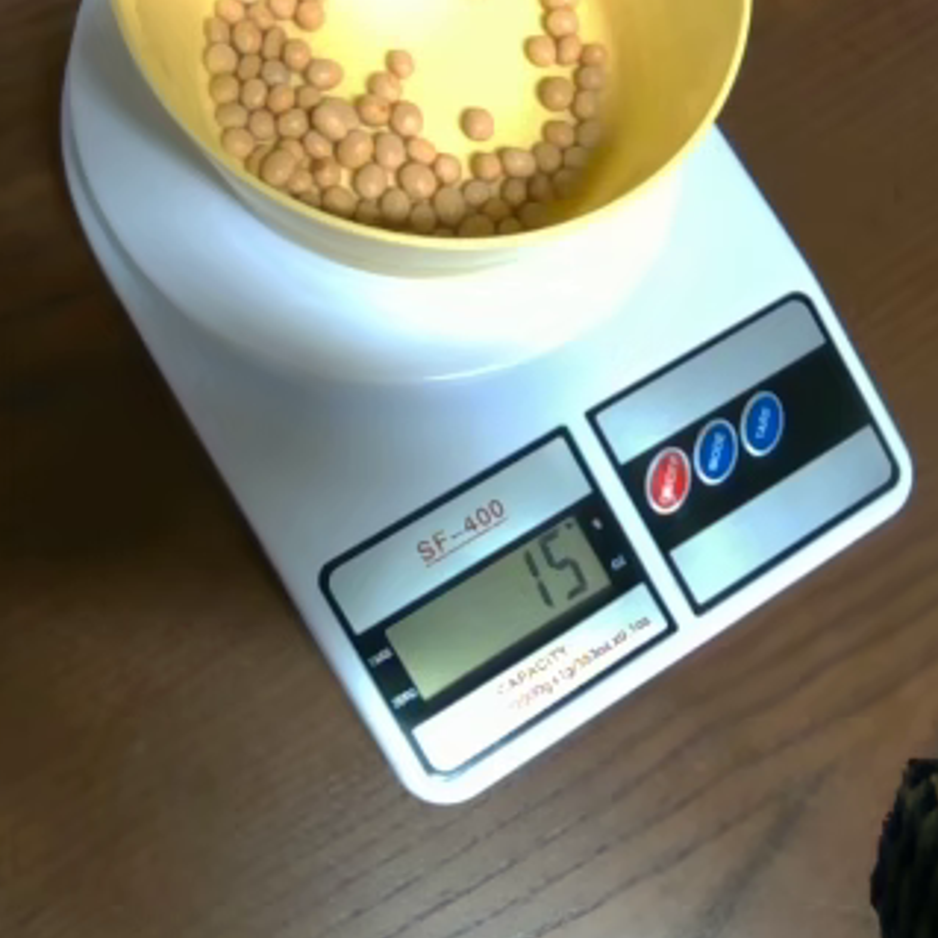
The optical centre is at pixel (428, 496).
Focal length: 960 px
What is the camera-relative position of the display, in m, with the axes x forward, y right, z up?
[0.218, 0.016, -0.024]
